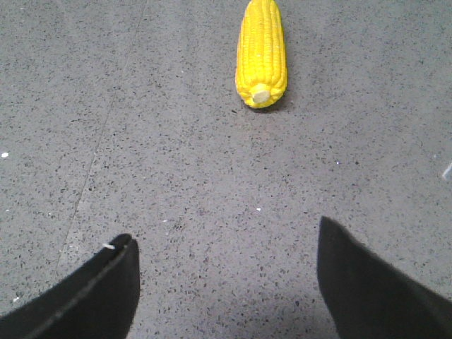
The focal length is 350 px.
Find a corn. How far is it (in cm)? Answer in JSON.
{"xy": [261, 72], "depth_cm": 31.7}
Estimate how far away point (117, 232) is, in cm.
27.3
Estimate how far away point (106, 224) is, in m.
0.277
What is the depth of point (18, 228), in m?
0.274
